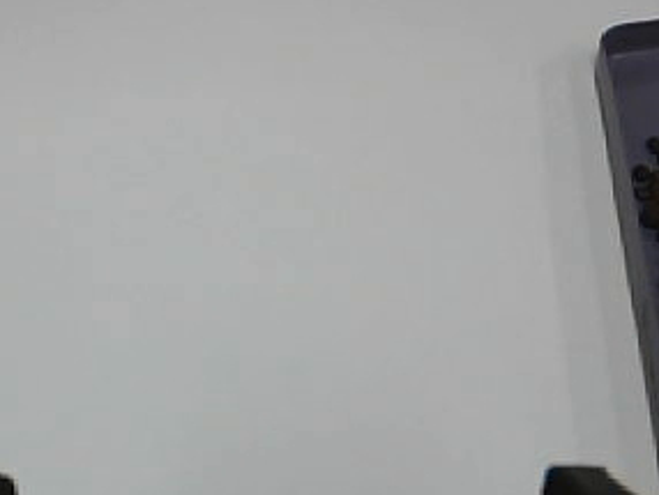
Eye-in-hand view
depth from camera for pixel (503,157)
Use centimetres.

Looks like 53.4 cm.

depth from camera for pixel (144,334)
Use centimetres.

Looks like 45.4 cm.

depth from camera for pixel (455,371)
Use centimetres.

Looks like 45.2 cm.

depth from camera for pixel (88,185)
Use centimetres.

Looks like 50.7 cm.

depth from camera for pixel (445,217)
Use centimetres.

Looks like 50.7 cm.

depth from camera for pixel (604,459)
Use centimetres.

Looks like 42.9 cm.

